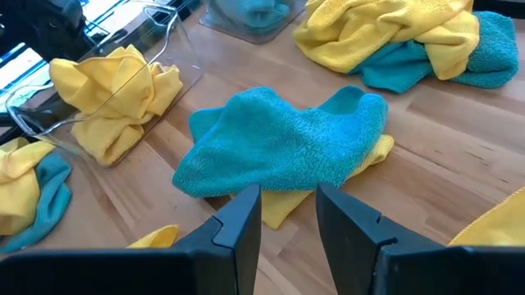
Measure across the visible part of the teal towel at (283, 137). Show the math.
Real span ≈ 20.4 cm
Endpoints: (193, 144), (382, 131)
Span in the image = sqrt((382 - 193)^2 + (144 - 131)^2) = 189 px
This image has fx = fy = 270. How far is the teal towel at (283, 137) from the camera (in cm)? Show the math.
Depth = focal length * real span / span in the image = 270 * 20.4 / 189 = 29.1 cm
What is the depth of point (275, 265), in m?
0.255
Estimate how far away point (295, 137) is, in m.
0.264
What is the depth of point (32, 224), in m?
0.364
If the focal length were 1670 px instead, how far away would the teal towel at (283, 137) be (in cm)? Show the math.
Depth = focal length * real span / span in the image = 1670 * 20.4 / 189 = 180.3 cm
